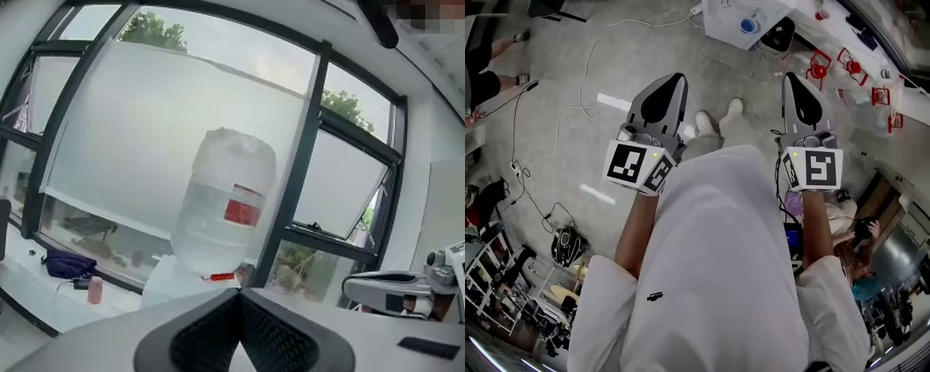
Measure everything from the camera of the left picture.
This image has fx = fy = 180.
> The spot at (320, 289) — depth?
1.221 m
> Between the spot at (261, 223) and the spot at (349, 107), which is nearer the lens?
the spot at (261, 223)
> Please report the distance between the lens and the spot at (361, 264).
1.182 m
> the camera and the spot at (268, 105) more than 2.1 m apart? Return a boolean.
false
> I'm wondering how far the spot at (261, 223) is from the spot at (299, 243).
0.276 m
> Estimate the true distance between the spot at (268, 105) and the spot at (361, 264).
1.421 m
